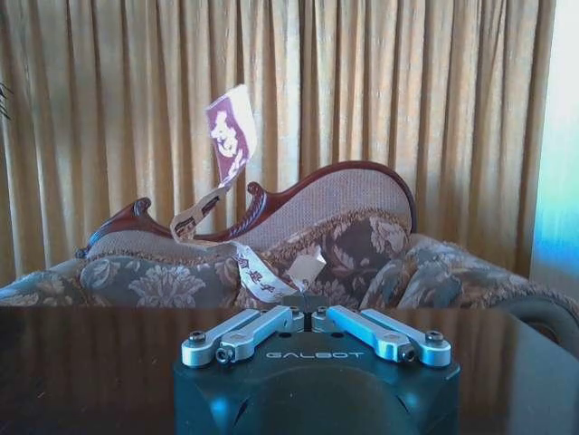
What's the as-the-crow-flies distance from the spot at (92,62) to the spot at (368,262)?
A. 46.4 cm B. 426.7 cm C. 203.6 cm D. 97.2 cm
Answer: C
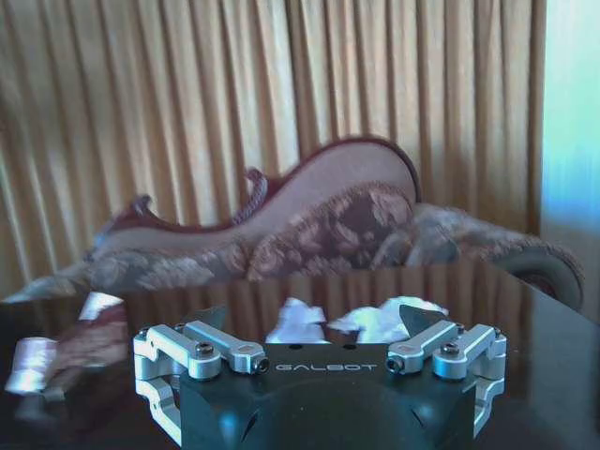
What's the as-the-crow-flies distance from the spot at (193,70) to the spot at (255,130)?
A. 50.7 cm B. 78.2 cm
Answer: A
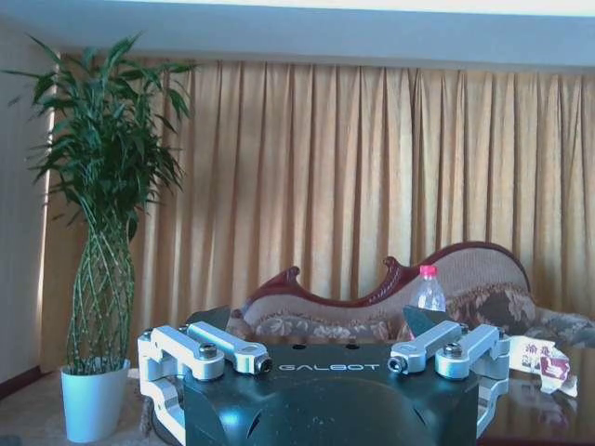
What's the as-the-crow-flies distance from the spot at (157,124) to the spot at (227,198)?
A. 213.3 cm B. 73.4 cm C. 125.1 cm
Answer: B
